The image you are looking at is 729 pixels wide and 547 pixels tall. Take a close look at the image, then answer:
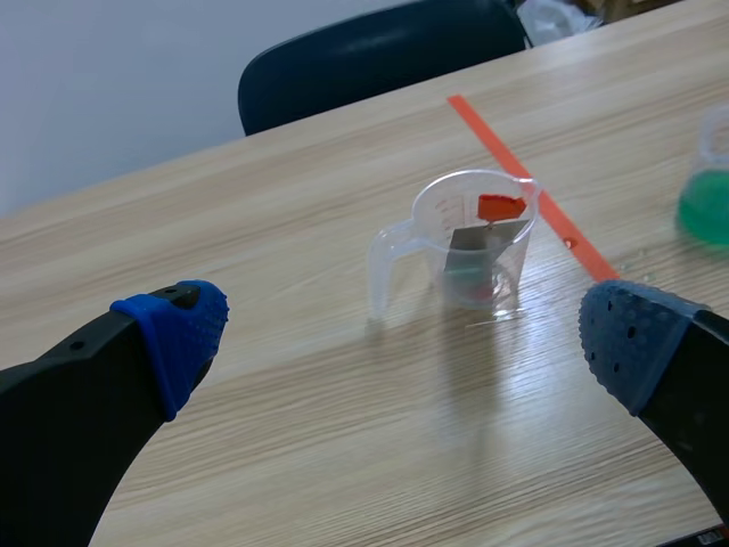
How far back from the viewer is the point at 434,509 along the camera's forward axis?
0.940ft

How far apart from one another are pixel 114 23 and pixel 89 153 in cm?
21.1

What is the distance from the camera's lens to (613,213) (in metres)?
0.417

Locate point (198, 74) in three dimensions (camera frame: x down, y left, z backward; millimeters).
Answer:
(-409, 333, -875)

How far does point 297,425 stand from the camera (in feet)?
1.117

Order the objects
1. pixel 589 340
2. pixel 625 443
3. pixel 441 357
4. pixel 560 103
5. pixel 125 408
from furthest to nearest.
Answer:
pixel 560 103 → pixel 441 357 → pixel 625 443 → pixel 589 340 → pixel 125 408

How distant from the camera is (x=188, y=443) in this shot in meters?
0.347

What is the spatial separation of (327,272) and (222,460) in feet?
0.621

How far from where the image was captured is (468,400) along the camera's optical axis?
1.078 ft

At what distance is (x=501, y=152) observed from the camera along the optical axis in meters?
0.509

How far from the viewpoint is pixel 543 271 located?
0.390 m

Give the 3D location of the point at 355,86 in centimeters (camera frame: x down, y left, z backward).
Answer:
(-29.2, 1.8, -66.4)

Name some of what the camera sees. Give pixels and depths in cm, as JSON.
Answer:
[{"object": "cup", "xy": [474, 239], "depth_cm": 32.7}]

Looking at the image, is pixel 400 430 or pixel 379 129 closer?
pixel 400 430

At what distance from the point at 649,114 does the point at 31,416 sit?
611 millimetres

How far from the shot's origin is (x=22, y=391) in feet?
0.200

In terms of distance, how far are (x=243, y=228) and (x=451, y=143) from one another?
26.5 centimetres

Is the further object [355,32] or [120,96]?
[120,96]
